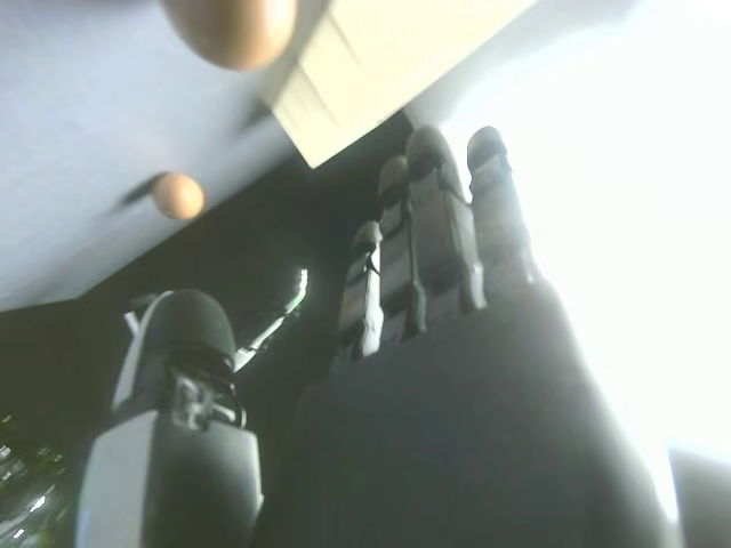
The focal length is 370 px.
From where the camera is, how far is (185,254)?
887mm

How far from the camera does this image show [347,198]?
92.0 centimetres

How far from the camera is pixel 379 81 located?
286 millimetres

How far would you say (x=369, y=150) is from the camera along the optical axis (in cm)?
89.5

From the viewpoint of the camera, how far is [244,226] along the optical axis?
91.2 cm

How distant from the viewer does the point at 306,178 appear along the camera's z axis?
2.994ft

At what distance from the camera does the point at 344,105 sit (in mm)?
340
